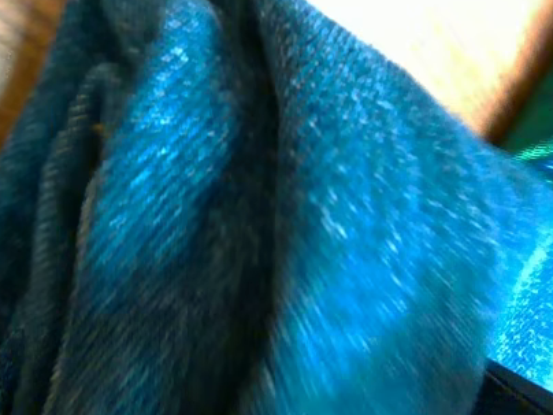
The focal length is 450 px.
Work out how far the surface at (6,354) is from the camera's viewpoint. Give it in mm. Number only. Answer: 78
The surface at (444,380) to the surface at (468,388), how far? Give it in mm. Number only. Answer: 6
Give me the range from the camera to the surface at (548,54). Give it in mm. Number only. Answer: 170
